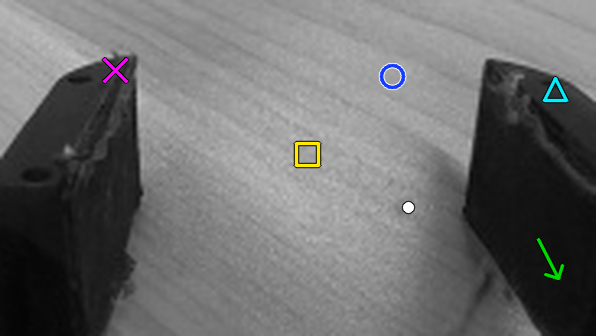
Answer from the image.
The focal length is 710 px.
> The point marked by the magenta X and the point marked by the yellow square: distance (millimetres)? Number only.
36
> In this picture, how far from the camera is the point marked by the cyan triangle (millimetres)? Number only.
86
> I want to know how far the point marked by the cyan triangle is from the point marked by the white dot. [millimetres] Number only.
32
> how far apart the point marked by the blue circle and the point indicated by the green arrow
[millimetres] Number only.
51
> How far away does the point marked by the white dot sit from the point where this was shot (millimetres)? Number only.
110
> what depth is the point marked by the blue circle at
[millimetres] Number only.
119
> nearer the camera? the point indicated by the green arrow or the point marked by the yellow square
point indicated by the green arrow
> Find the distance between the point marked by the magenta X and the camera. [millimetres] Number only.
89
